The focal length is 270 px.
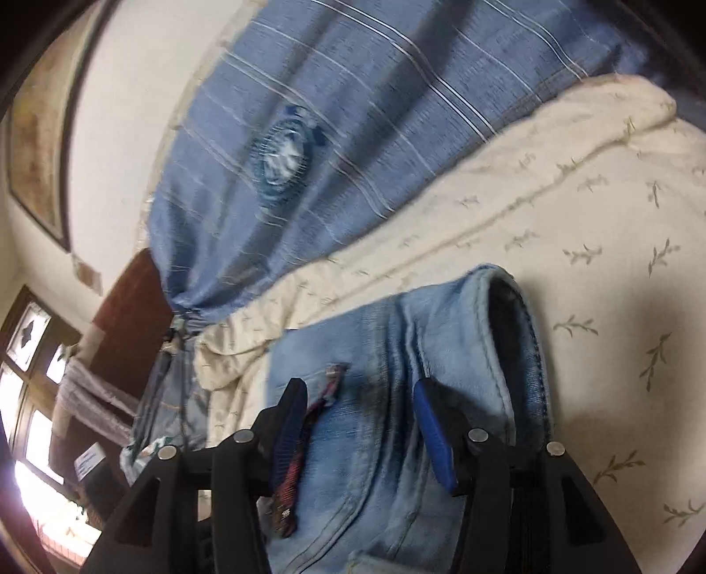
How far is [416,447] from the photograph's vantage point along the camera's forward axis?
0.11 metres

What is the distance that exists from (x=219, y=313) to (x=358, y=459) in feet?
1.80

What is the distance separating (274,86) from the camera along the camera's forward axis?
0.28 m

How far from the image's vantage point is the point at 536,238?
0.500 feet

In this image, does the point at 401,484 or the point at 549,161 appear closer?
the point at 401,484

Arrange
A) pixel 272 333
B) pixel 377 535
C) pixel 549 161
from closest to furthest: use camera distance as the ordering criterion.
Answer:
pixel 377 535 → pixel 549 161 → pixel 272 333

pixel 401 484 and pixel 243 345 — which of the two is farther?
pixel 243 345

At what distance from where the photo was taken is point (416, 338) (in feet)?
0.40

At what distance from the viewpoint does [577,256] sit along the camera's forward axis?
0.12 metres

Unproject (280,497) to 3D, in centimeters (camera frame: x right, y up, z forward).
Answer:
(-4.6, -11.1, 13.1)

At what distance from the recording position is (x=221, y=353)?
1.524 ft

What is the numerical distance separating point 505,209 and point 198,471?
0.808 feet

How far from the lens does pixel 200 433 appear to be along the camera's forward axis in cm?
43.0

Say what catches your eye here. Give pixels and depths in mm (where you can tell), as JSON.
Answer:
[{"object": "folded jeans", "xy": [441, 336], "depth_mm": 106}, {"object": "plaid strip", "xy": [309, 424]}]

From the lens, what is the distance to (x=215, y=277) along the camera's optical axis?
481 mm

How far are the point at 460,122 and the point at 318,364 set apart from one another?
28.3 centimetres

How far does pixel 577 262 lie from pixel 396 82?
26.7cm

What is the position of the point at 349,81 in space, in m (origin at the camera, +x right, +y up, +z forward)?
(-0.011, 0.295, 0.254)
